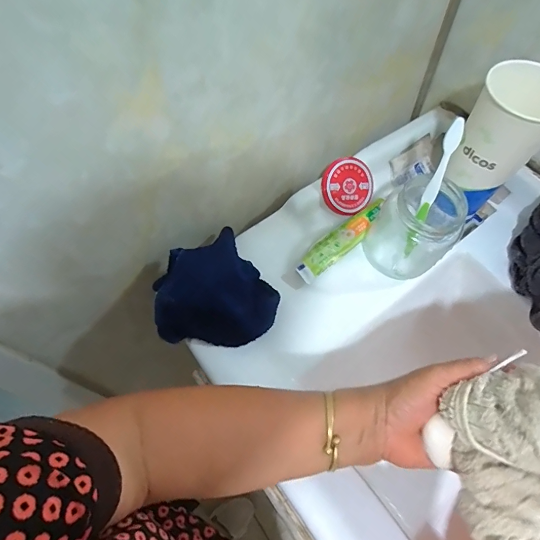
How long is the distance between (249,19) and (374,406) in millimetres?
323

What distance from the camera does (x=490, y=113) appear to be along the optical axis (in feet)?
1.203

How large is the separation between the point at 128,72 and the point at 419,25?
1.164 ft

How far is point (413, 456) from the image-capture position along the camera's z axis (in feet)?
0.962

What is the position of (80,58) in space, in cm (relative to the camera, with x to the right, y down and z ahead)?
(-12.7, -14.3, 25.3)

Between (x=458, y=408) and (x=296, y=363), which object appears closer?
(x=458, y=408)

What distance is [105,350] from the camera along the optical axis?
513mm

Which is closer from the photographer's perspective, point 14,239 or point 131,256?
point 14,239

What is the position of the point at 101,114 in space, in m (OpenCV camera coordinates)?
(-0.128, -0.118, 0.286)

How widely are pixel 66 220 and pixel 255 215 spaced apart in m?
0.238

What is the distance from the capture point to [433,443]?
0.939 feet

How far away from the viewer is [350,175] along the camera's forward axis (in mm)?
471

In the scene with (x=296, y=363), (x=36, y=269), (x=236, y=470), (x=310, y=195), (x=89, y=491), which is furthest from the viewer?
(x=310, y=195)

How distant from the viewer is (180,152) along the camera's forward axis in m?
0.360

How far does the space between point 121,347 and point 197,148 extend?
30.6 centimetres

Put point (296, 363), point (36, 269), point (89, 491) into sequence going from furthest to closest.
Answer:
point (296, 363) > point (36, 269) > point (89, 491)

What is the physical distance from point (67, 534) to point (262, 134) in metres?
0.369

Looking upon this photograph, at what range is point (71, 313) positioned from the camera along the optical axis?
430 millimetres

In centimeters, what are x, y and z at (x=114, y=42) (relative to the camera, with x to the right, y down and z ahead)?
(-10.7, -15.6, 25.9)

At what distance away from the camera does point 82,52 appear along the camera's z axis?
25.2 centimetres

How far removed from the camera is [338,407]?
0.956 feet

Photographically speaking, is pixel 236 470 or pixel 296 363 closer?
pixel 236 470

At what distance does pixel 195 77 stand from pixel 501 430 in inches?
13.58
